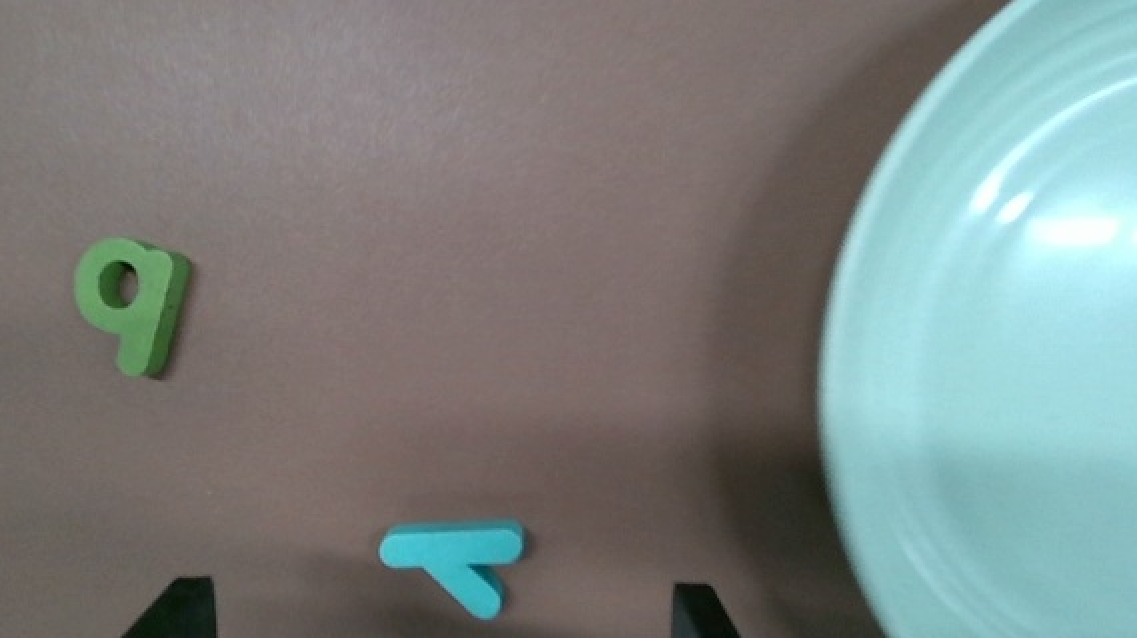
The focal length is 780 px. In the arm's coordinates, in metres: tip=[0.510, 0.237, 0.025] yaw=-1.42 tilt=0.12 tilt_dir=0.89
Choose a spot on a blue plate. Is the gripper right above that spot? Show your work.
Blue plate: at (979, 349)
Going straight down, the gripper lands at: (465, 562)
Gap right in the image ≈ 0.120 m
Gap up in the image ≈ 0.052 m
Image right, in the arm's axes = (cos(yaw), sin(yaw)) = (cos(-1.42), sin(-1.42)) = (0.150, -0.989)
Image up, in the arm's axes = (-sin(yaw), cos(yaw)) = (0.989, 0.150)
Move = gap right · image right + gap up · image up = 0.120 · (0.150, -0.989) + 0.052 · (0.989, 0.150) = (0.069, -0.111) m
New position = tip + move = (0.510, 0.237) + (0.069, -0.111) = (0.579, 0.126) m
Length of the move = √(0.069² + (-0.111)²) = 0.131 m
Lined up (within 0.02 m)? 0.131 ≥ 0.02, so no
